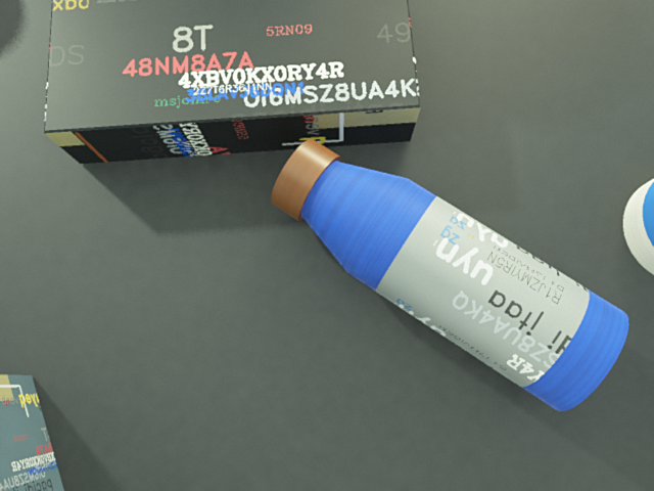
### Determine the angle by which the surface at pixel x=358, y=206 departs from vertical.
70 deg

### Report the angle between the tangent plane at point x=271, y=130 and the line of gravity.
0 deg

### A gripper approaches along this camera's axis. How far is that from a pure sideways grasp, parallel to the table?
76 deg

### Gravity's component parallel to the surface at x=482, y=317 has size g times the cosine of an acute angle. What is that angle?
55 deg

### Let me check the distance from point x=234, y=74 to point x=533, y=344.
14.9cm

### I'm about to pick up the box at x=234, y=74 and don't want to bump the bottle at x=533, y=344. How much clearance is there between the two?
0.7cm

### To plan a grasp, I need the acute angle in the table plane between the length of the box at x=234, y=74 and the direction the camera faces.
90 deg

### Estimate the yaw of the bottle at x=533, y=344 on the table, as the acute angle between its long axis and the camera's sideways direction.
34 deg

